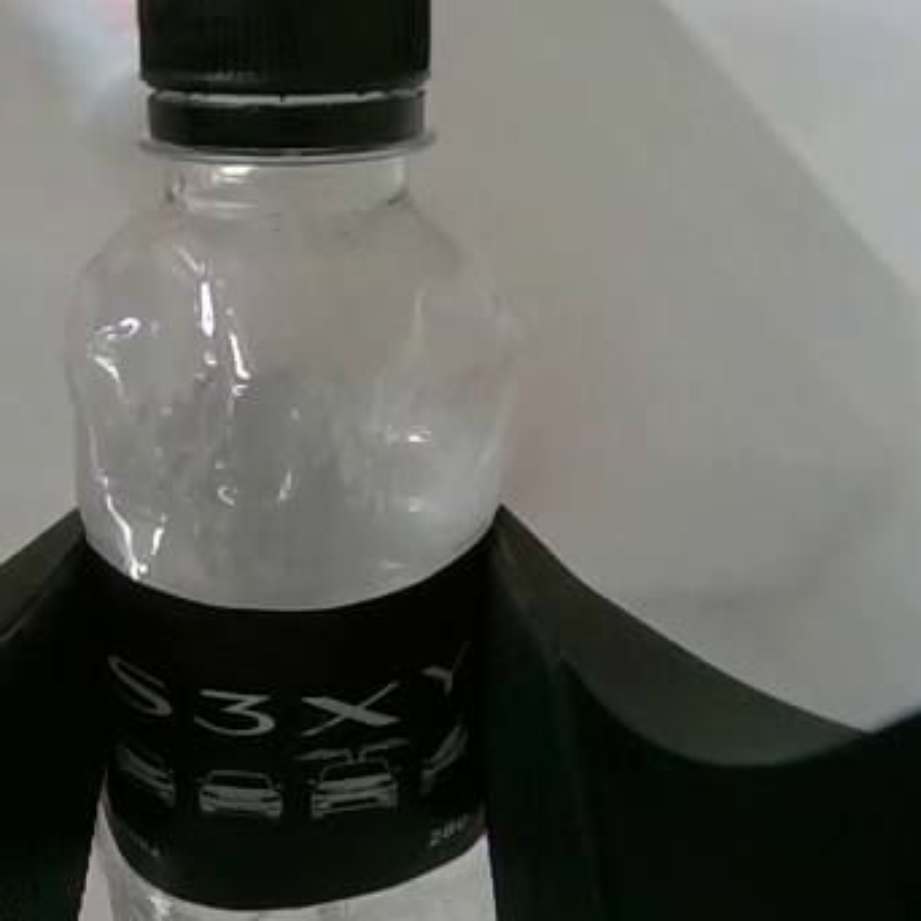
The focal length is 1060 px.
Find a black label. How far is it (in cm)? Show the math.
Pixel: (294, 766)
Endpoints: (117, 737), (467, 725)
Span in the image = √((467 - 117)² + (737 - 725)²) = 350 px
True span ≈ 4.0 cm
Distance from the camera = focal length × true span / span in the image = 1060 × 4.0 / 350 = 12.1 cm
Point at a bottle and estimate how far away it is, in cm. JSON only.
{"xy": [294, 354], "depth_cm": 10.8}
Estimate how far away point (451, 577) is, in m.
0.12
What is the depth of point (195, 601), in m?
0.11
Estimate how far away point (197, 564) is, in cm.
11.0
